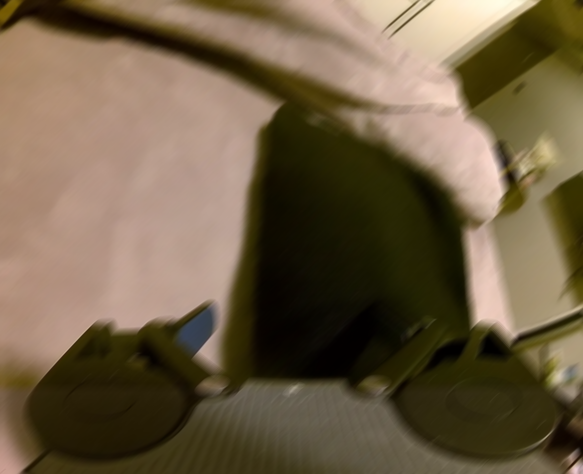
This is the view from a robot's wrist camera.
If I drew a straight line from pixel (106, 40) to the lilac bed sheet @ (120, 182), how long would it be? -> About 22.7 cm
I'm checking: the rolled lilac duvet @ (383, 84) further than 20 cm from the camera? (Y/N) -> Y
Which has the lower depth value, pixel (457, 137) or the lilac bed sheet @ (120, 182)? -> The lilac bed sheet @ (120, 182)
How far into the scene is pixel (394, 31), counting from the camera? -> About 133.4 cm
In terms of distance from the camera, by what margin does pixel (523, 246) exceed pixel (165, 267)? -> About 140.5 cm
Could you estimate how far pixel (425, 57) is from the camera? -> About 142.5 cm
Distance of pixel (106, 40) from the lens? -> About 20.9 cm
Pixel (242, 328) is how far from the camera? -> About 20.0 cm
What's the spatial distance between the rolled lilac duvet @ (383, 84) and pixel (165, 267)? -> About 38.5 cm
